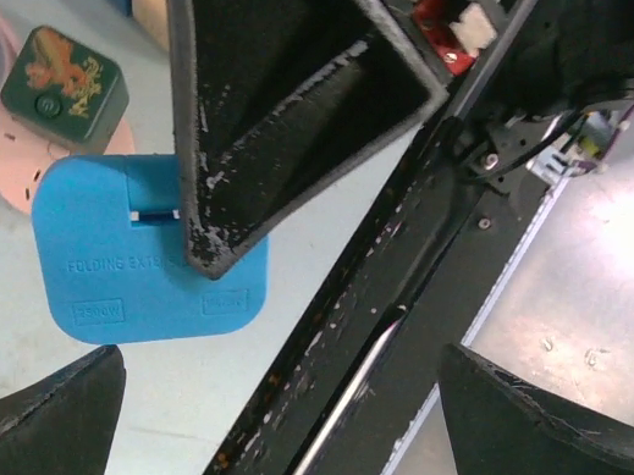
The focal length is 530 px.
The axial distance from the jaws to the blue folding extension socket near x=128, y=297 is 0.7 inches.
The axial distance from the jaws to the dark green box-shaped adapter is 8.2 inches.
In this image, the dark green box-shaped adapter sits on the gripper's left.
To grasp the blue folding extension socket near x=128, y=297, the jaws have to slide left.
